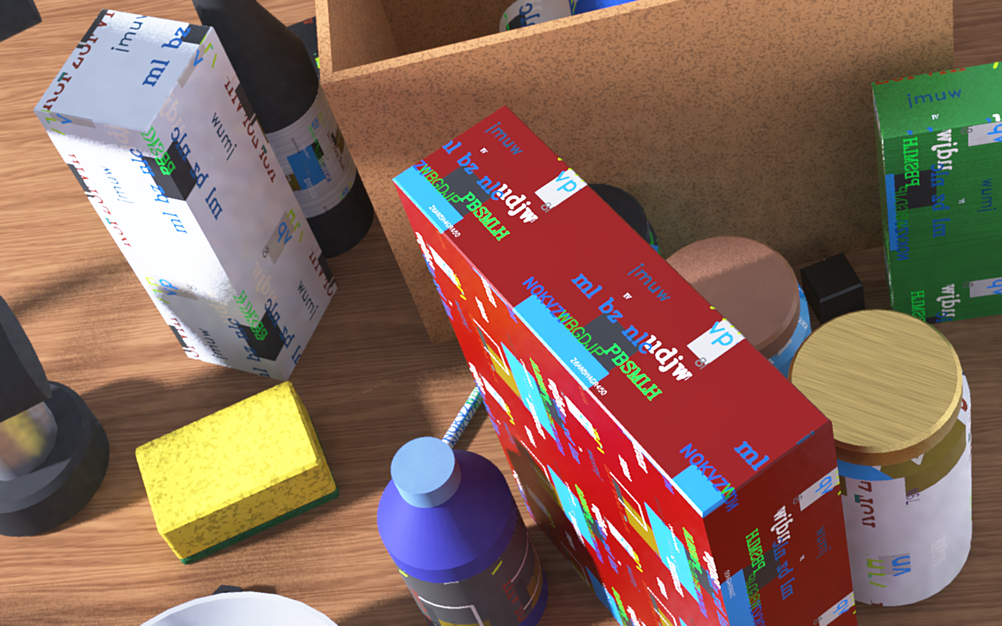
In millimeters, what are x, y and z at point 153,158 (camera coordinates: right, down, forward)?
(-170, -75, 876)

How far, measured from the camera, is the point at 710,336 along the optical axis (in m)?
0.645

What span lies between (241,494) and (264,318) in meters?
0.105

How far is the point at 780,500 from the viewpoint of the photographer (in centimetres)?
63.0

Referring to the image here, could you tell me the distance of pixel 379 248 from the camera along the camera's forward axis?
1.076 metres

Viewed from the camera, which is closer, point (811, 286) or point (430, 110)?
point (430, 110)

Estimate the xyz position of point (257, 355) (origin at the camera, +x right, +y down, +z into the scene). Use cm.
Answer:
(-13.8, 2.4, 101.7)

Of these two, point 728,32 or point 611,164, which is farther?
point 611,164

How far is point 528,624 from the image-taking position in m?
0.901

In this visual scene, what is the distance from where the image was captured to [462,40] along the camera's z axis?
110.6 centimetres

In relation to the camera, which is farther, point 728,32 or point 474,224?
point 728,32

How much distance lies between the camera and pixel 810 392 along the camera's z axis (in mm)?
781

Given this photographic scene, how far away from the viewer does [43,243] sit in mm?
1138

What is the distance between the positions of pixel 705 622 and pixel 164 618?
31.5 centimetres

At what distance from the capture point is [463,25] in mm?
1096

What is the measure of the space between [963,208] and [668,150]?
5.86 inches

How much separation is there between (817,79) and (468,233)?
267 mm
